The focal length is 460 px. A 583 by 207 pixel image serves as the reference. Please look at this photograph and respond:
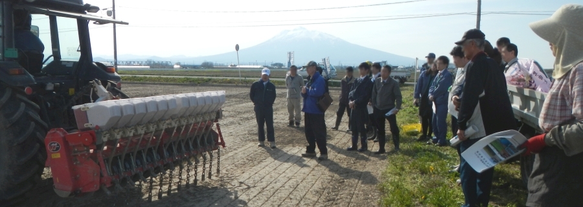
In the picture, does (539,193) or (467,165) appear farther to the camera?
(467,165)

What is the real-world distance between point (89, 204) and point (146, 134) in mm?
999

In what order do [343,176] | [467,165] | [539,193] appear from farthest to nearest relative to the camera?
[343,176] > [467,165] > [539,193]

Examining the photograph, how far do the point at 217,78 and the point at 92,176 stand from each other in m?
27.0

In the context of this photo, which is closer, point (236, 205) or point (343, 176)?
point (236, 205)

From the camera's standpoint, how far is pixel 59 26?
5.83 m

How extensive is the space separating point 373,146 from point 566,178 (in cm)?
616

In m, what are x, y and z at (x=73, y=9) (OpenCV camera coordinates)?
(-2.68, -1.16, 5.66)

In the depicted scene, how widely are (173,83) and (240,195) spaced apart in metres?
23.4

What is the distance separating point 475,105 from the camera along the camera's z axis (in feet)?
12.8

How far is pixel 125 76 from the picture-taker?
32531 millimetres

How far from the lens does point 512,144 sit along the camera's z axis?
304 cm

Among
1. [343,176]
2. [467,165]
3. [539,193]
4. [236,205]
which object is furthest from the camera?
[343,176]

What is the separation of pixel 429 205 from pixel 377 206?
556 millimetres

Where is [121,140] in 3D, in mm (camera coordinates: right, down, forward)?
(-1702, 373, 4602)

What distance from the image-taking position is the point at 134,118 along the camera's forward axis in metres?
4.54

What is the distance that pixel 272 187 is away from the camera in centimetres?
570

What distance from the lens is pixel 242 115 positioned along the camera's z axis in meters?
13.0

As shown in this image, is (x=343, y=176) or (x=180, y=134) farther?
(x=343, y=176)

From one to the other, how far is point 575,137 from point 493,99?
56.5 inches

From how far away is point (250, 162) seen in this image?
23.6 ft

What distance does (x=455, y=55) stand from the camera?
5.67 metres

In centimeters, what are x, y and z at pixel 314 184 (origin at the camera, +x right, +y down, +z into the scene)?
(30, 105, 592)
